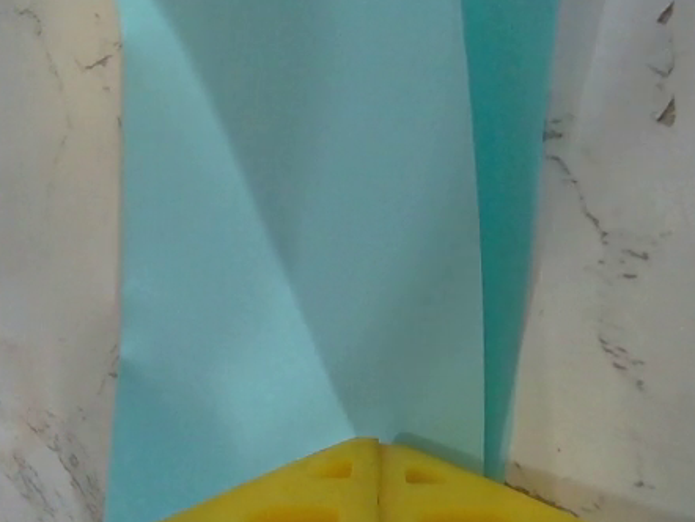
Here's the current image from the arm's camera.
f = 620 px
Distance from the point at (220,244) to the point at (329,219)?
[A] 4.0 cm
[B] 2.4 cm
[B] 2.4 cm
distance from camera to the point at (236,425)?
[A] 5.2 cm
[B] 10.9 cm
[B] 10.9 cm
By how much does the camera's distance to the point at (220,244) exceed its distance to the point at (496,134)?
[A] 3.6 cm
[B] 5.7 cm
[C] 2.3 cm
[A] 3.6 cm
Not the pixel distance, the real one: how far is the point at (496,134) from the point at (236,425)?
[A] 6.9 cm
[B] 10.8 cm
[A] 6.9 cm
